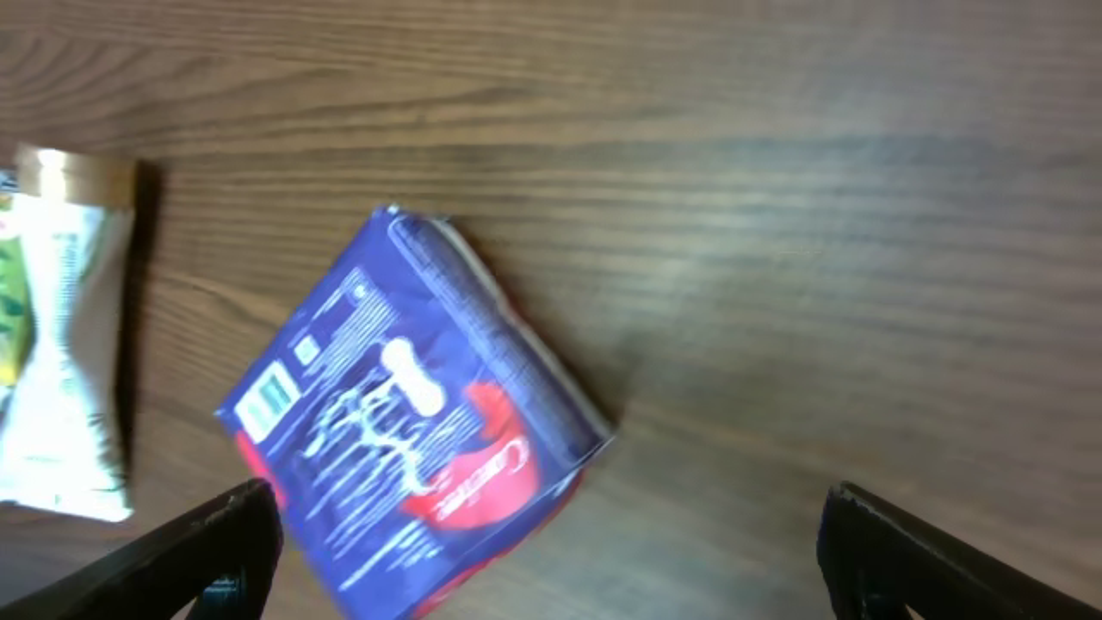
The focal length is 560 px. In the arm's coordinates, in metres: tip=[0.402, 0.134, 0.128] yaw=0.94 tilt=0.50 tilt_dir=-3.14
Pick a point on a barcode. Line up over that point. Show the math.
Barcode: at (266, 403)
Spot straight below the gripper: (653, 384)
Error right in the image ≈ -0.146 m
Error up in the image ≈ -0.007 m
Image right, in the arm's axes = (cos(yaw), sin(yaw)) = (cos(0.94), sin(0.94)) = (0.590, 0.808)
Image up, in the arm's axes = (-sin(yaw), cos(yaw)) = (-0.808, 0.590)
Move = error right × image right + error up × image up = -0.146 × (0.590, 0.808) + (-0.007) × (-0.808, 0.590) = (-0.080, -0.122) m
Target = tip + move = (0.402, 0.134) + (-0.080, -0.122) = (0.322, 0.012) m
Distance to move = √((-0.080)² + (-0.122)²) = 0.146 m
Lined up before the move (within 0.02 m)? 0.146 ≥ 0.02, so no
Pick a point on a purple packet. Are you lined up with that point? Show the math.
Purple packet: at (410, 419)
Spot straight below the gripper: (653, 384)
Error right in the image ≈ -0.076 m
Error up in the image ≈ -0.007 m
Image right, in the arm's axes = (cos(yaw), sin(yaw)) = (cos(0.94), sin(0.94)) = (0.590, 0.808)
Image up, in the arm's axes = (-sin(yaw), cos(yaw)) = (-0.808, 0.590)
Move = error right × image right + error up × image up = -0.076 × (0.590, 0.808) + (-0.007) × (-0.808, 0.590) = (-0.039, -0.066) m
Target = tip + move = (0.402, 0.134) + (-0.039, -0.066) = (0.363, 0.068) m
Distance to move = √((-0.039)² + (-0.066)²) = 0.077 m
Lined up (within 0.02 m)? 0.077 ≥ 0.02, so no
